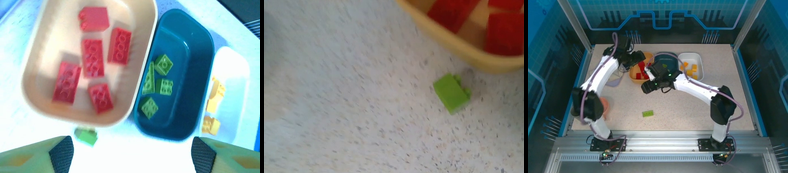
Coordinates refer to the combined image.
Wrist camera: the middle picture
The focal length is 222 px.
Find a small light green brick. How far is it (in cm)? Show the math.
Location: (451, 93)
Edges: (442, 76), (462, 105)
Apparent span = √((462 − 442)² + (105 − 76)²) = 35 px
Actual span ≈ 3.3 cm
Depth = focal length × actual span ÷ apparent span = 222 × 3.3 ÷ 35 = 20.9 cm
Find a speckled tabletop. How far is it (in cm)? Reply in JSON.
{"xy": [359, 120], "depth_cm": 25.3}
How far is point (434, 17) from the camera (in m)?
0.22
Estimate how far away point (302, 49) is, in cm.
28.3
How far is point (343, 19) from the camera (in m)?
0.27
